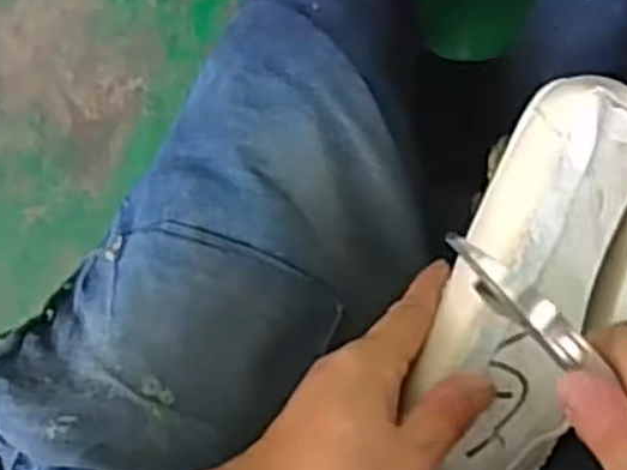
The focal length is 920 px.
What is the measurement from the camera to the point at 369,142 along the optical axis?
476 millimetres

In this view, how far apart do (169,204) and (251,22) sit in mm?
115

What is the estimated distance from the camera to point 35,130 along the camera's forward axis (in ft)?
3.347

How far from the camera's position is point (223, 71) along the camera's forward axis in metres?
0.490

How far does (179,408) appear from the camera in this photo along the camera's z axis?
0.416 m

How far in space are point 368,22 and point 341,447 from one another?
0.793 feet

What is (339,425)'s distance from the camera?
1.194 feet

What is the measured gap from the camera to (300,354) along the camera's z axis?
436mm

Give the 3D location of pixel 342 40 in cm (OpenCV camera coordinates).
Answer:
(1.5, -10.3, 48.6)

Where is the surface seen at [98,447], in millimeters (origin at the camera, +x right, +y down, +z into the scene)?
(-95, 94, 412)

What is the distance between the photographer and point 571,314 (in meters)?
0.420

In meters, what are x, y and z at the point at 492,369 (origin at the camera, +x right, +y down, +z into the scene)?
(0.081, 0.061, 0.413)

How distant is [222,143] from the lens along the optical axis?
465 mm

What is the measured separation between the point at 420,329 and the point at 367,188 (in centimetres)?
8.9

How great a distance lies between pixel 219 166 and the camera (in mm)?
461
